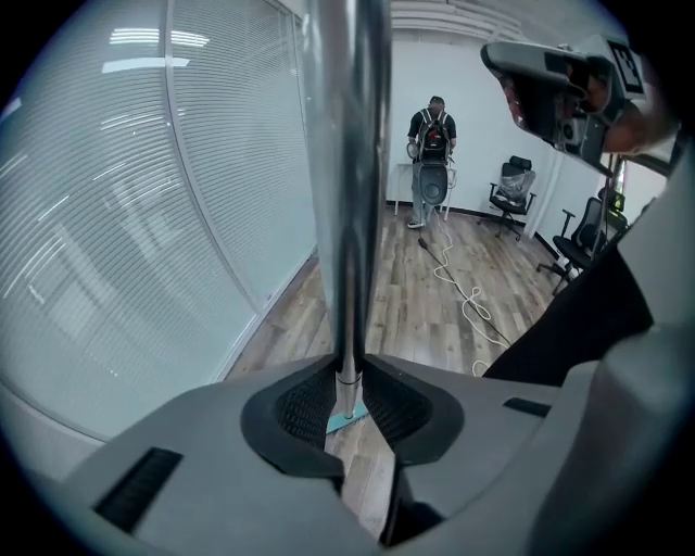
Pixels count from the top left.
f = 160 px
Query: Taking 600mm as the threshold, is the spot at (249, 313) beyond it from the camera?
Result: yes
Query: Work out how far the spot at (380, 340) is from the camera's viewpoint. (Unit: mm) Reply in plain English.
Result: Approximately 883mm.
Query: From this vantage point, how far off is the floor at (436, 293) in mm? Reply in plain English.
Result: Approximately 1101mm.
Query: distance from camera to the spot at (428, 224) in mm? Reply in plain English.
Result: Approximately 1966mm.
Query: Given the spot at (216, 333) and the spot at (257, 339), return the one farther from the camera. Reply in plain English.
Result: That's the spot at (257, 339).
Query: Find which of the spot at (240, 363) and the spot at (216, 148) lies farther from the camera. Reply in plain English.
Result: The farther one is the spot at (240, 363).
Query: What's the length of the vector from the spot at (380, 340) to the floor at (436, 293) in mm? Reply in plain English.
Result: 559mm or so.
